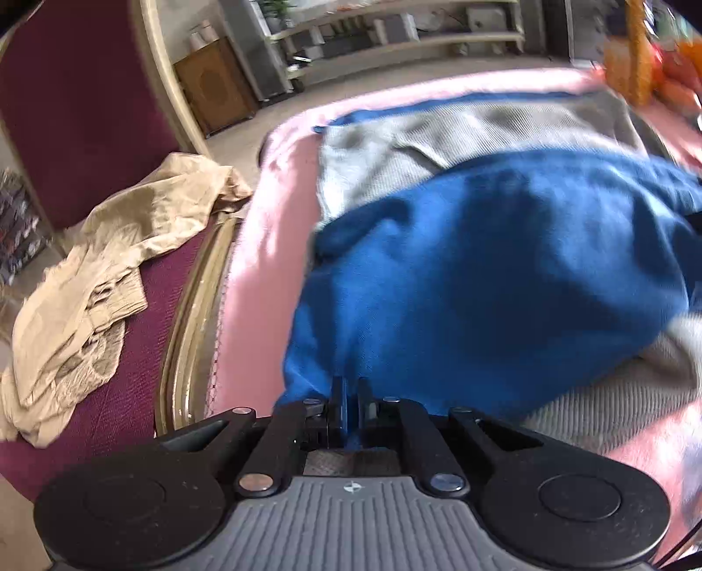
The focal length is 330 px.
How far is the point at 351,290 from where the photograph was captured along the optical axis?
6.90 inches

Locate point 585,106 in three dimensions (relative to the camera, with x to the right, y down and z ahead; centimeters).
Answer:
(30.6, -26.5, 28.3)

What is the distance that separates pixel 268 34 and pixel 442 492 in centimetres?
236.0

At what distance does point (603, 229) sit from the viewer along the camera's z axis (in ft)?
0.461

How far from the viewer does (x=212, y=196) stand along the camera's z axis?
0.275m

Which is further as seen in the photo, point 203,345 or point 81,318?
point 203,345

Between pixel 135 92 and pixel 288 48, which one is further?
pixel 288 48

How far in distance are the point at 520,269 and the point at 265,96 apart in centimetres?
234.2

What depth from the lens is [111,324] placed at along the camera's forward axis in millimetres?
179

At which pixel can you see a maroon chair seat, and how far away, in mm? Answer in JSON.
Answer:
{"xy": [145, 351], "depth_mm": 197}

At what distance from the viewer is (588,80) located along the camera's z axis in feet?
1.179

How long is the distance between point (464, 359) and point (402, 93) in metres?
0.461

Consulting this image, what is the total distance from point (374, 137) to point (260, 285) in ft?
0.702

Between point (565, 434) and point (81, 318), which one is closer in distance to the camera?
point (565, 434)

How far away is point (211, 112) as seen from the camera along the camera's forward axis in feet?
5.720

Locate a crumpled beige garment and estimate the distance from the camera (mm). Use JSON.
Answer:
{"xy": [87, 272], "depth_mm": 182}

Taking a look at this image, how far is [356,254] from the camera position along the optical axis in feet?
0.608

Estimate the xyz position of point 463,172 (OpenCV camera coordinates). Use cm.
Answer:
(7.4, -9.1, 19.6)

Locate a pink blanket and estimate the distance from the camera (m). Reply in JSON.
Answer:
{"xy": [263, 246], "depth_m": 0.288}

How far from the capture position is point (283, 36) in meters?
1.502
